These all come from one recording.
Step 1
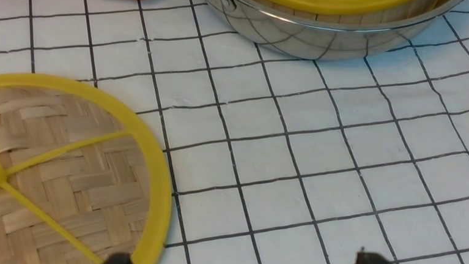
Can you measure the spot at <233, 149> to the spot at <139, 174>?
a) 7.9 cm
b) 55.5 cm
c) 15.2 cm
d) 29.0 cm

a) 7.9 cm

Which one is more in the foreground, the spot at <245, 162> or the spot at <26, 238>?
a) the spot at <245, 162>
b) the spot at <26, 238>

b) the spot at <26, 238>

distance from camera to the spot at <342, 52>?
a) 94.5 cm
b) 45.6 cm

b) 45.6 cm

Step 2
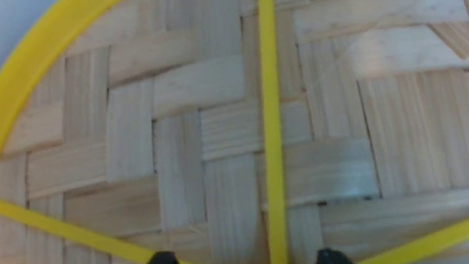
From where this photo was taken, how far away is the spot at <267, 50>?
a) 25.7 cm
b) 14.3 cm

b) 14.3 cm

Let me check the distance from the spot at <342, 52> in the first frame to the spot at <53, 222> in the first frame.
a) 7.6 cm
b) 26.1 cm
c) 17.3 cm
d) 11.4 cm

b) 26.1 cm

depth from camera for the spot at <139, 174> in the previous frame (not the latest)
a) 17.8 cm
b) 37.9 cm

b) 37.9 cm

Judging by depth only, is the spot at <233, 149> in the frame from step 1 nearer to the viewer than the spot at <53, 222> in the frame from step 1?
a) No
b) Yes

a) No

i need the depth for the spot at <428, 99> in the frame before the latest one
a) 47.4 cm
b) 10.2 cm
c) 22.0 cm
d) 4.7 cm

a) 47.4 cm

